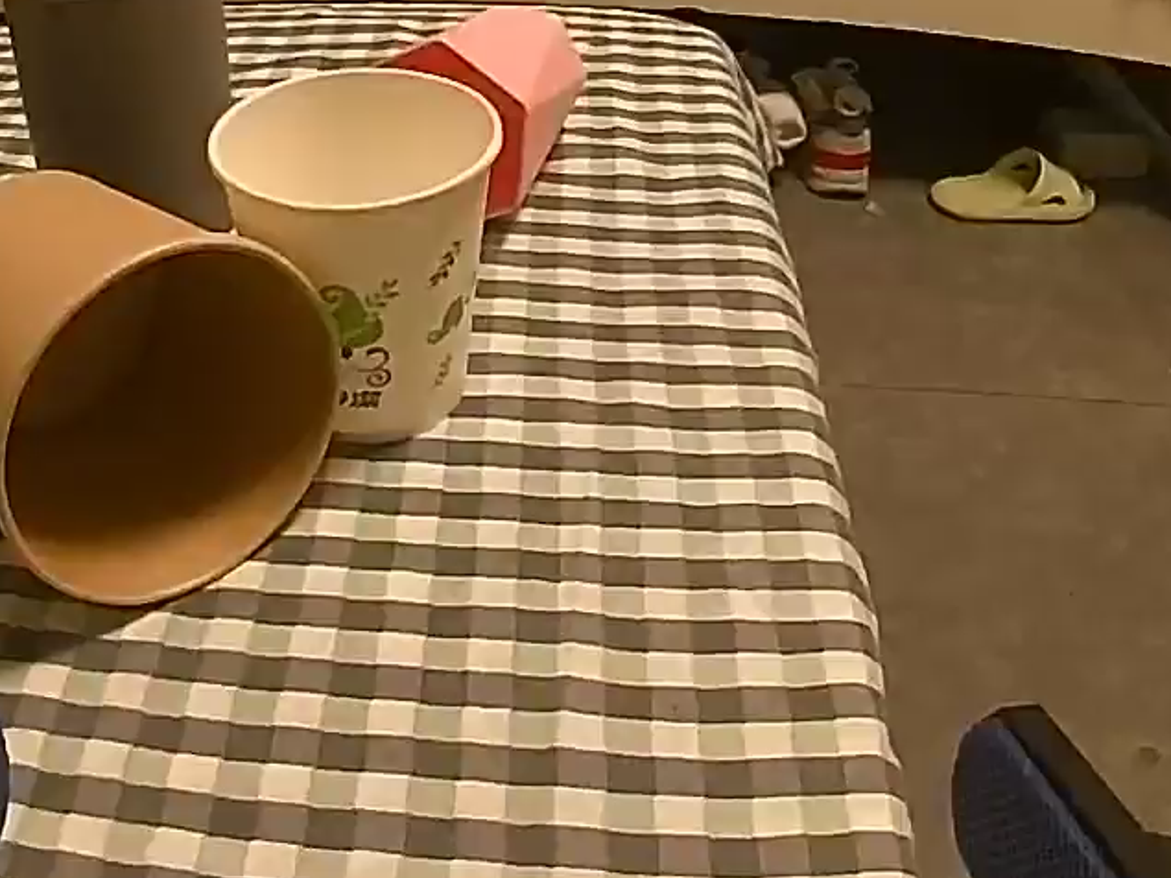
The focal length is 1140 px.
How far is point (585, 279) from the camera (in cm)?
36.3
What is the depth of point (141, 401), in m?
0.306
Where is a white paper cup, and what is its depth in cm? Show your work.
Position in the image: (358, 170)
Edge pixels: (328, 71), (453, 407)
Apparent size = √((453 - 328)² + (407 - 71)²) = 358 px
Real size ≈ 9.6 cm
Distance from the camera = focal length × real size / apparent size = 1140 × 9.6 / 358 = 30.6 cm
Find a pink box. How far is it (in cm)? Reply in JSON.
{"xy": [511, 54], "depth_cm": 37.7}
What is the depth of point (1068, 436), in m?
1.064
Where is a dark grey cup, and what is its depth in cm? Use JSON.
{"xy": [122, 47], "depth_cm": 31.7}
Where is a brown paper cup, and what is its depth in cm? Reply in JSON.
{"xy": [133, 371], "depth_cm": 31.0}
